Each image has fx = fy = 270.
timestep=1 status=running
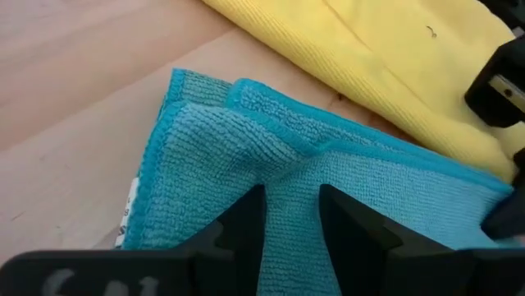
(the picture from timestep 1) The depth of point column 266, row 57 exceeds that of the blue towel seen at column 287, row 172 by 31mm.
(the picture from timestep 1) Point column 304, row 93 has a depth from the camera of 144mm.
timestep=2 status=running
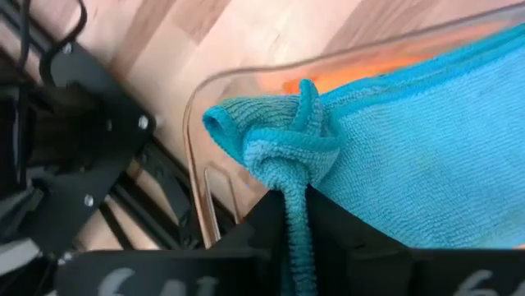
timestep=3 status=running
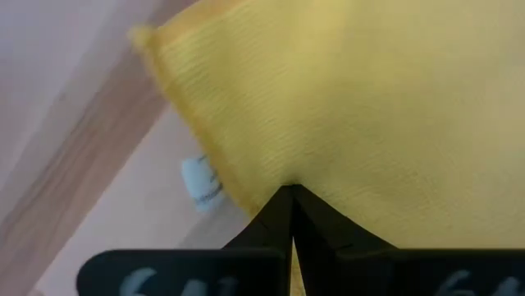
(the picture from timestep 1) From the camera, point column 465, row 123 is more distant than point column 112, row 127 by 87mm.
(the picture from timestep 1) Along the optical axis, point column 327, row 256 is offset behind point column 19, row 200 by 28mm.
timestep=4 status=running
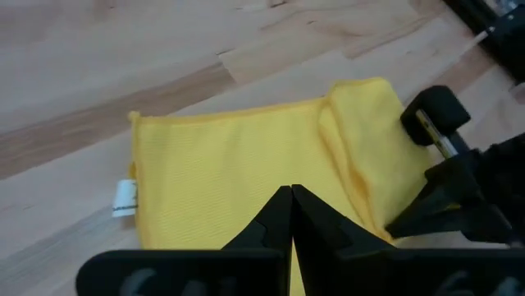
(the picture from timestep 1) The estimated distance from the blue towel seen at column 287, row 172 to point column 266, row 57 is 67mm.
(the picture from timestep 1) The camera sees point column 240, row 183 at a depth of 103mm.
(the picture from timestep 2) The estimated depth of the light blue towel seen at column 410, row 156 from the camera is 178mm.
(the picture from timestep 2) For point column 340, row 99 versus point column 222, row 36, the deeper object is point column 222, row 36.
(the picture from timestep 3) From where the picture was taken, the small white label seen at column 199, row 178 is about 111mm away.
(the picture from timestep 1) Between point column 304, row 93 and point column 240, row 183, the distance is 68mm.
